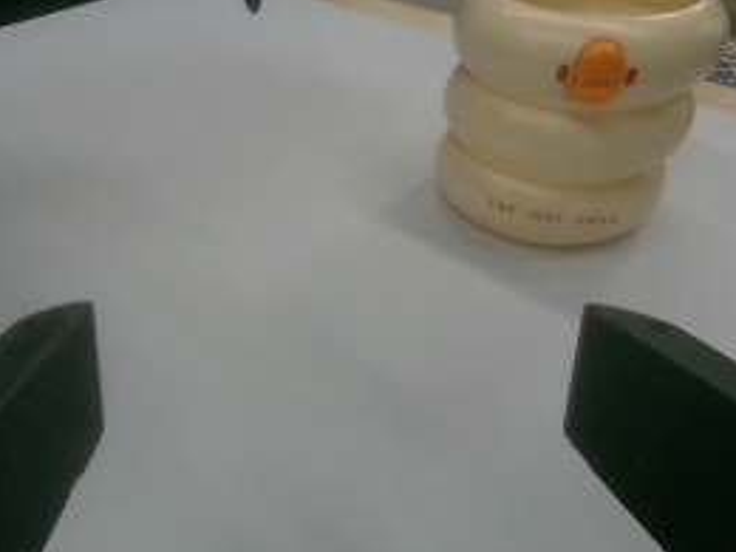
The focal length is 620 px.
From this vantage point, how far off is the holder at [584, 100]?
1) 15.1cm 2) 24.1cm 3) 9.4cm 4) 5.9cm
2)
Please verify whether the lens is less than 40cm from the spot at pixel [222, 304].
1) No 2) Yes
2)
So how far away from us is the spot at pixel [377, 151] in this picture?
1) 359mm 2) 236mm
1)
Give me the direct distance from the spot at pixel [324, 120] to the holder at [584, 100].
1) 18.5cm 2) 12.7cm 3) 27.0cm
1)
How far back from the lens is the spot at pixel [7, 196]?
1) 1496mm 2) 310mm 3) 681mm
2)
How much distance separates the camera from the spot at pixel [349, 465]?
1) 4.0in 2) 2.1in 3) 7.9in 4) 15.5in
3)
